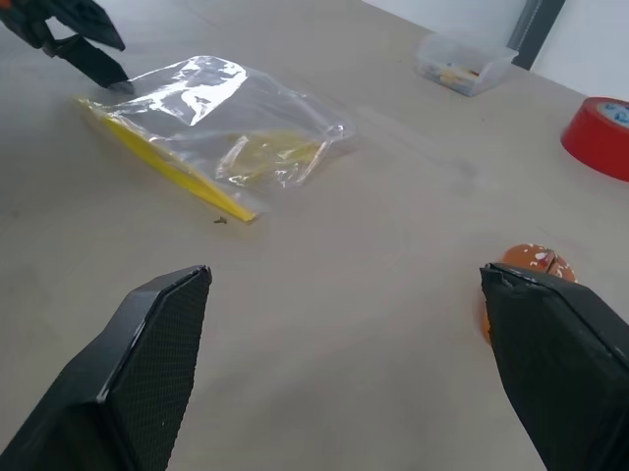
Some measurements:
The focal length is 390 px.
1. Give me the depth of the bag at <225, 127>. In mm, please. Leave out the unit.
340
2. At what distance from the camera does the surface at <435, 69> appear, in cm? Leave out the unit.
52.1
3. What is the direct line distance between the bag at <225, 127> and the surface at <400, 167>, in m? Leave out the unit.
0.159
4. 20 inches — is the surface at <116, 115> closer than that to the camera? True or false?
True.
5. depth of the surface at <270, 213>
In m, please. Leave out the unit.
0.273
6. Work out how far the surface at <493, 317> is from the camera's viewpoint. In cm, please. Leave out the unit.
9.3
